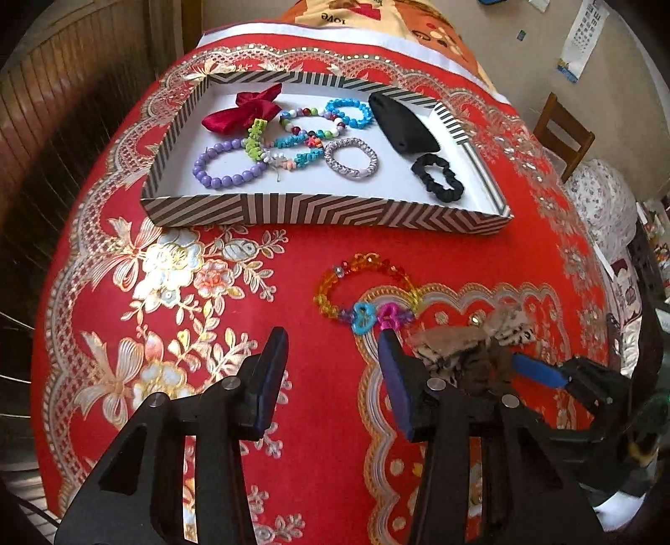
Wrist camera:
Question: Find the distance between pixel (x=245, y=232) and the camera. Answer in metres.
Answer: around 0.187 metres

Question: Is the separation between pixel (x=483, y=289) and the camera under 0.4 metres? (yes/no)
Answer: yes

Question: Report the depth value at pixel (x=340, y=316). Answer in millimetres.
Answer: around 172 millimetres

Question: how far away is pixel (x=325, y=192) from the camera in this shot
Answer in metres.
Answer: around 0.216 metres

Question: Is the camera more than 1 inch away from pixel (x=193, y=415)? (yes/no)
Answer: yes

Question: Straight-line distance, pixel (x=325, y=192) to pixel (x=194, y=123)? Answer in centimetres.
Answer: around 17.0 centimetres

